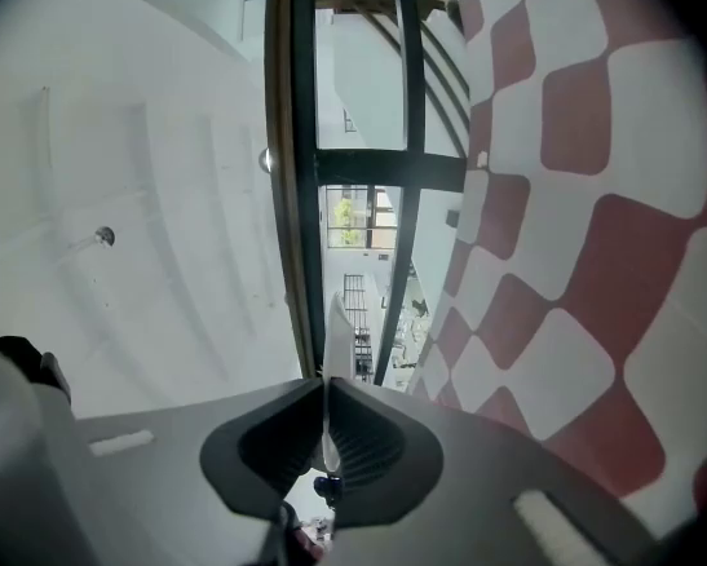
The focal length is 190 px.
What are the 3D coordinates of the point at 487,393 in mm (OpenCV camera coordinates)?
(160, 127, 191)

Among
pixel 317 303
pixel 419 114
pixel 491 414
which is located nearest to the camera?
pixel 491 414

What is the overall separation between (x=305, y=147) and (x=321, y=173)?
2.09 inches

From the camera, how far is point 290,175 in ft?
1.017

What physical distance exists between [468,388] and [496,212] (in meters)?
0.223

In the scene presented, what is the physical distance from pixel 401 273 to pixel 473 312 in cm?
20.7

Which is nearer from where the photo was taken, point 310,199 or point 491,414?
point 491,414

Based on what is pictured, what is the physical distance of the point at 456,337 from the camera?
0.915 ft

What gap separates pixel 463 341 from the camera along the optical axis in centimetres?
25.9

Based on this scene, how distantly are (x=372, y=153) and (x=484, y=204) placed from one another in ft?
0.673

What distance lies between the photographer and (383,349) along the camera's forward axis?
0.551m

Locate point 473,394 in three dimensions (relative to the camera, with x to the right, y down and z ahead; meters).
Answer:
(0.159, 0.143, 0.216)

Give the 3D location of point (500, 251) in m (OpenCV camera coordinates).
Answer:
(0.164, -0.035, 0.193)

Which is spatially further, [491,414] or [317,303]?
[317,303]

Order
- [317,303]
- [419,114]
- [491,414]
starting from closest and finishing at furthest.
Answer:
1. [491,414]
2. [419,114]
3. [317,303]

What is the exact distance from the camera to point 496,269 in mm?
200

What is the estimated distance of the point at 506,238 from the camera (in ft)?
0.604

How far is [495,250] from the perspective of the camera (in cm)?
20.2

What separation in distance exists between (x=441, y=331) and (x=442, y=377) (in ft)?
0.263

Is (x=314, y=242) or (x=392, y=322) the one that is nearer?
(x=314, y=242)

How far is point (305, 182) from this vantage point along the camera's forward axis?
0.324 meters

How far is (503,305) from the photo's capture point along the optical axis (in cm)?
18.7

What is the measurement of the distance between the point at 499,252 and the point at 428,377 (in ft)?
0.918
